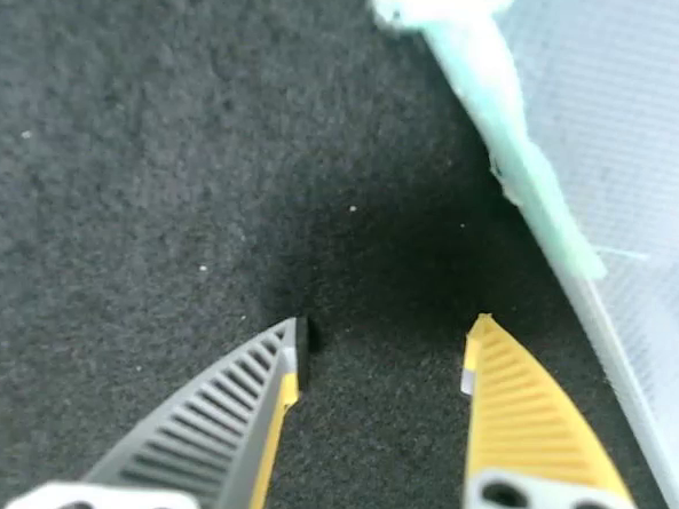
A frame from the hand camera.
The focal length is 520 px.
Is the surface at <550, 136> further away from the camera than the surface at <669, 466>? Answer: no
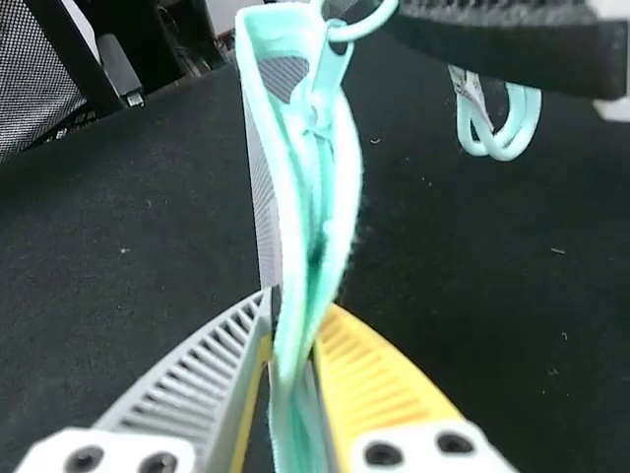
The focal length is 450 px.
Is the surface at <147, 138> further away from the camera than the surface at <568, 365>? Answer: yes
